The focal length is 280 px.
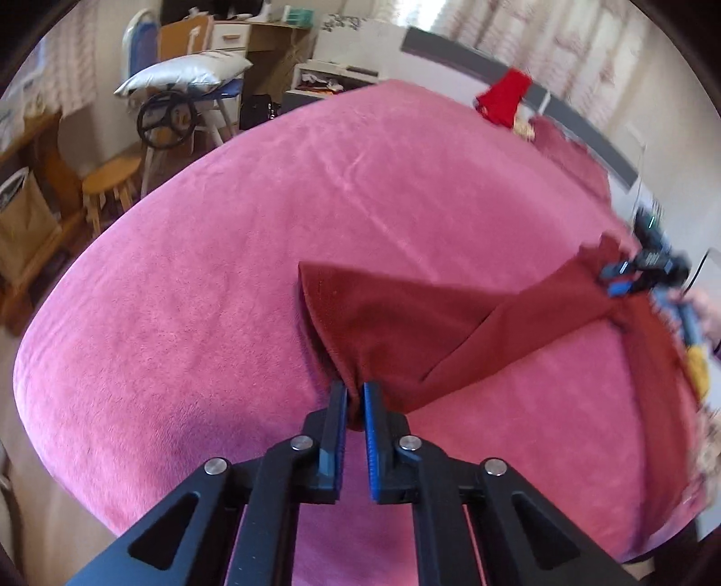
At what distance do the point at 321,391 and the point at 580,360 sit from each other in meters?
0.262

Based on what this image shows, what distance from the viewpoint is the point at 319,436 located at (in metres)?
0.083

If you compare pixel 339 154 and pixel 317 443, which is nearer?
pixel 317 443

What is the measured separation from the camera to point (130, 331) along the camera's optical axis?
0.143 metres

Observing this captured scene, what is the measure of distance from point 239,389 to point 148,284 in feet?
0.353

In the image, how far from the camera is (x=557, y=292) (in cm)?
24.8

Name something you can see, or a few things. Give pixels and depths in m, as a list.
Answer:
- pink bedspread (225, 271): 0.180 m

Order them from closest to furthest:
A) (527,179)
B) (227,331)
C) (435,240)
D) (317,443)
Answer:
1. (317,443)
2. (227,331)
3. (435,240)
4. (527,179)

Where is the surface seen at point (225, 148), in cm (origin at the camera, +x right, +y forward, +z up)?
(-17.1, 28.6, 20.7)

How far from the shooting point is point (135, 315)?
0.490 ft

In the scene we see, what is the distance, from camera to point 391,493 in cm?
6.2

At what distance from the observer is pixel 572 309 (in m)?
0.247

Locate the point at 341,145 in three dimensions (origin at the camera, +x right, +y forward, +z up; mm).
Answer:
(-23, 332, 221)

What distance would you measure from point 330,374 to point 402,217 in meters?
0.174

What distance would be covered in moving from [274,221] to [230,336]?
0.110 meters

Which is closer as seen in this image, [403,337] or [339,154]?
[403,337]

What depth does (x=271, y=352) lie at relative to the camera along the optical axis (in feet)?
0.521

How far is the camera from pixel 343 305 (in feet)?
0.596
